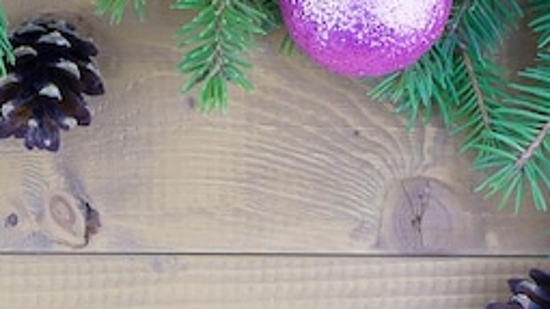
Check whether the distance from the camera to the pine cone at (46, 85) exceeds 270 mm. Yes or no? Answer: yes
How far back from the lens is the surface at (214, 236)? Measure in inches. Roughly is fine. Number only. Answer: 27
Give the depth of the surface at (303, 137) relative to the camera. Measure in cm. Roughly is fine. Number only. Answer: 68
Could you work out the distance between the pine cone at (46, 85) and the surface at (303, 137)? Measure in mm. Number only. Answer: 104
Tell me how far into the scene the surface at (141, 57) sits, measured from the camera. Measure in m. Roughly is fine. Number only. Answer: 0.68
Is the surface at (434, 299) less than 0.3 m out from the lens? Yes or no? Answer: no
